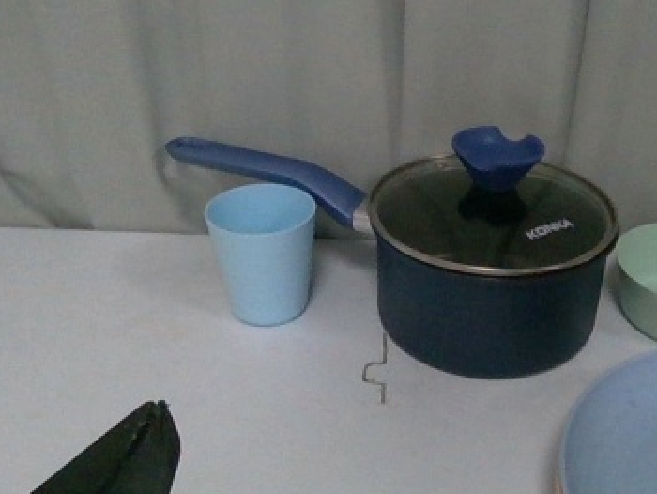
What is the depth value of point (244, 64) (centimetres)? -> 55.0
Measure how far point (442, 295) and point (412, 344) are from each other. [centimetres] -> 6.0
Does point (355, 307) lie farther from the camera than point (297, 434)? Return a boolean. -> True
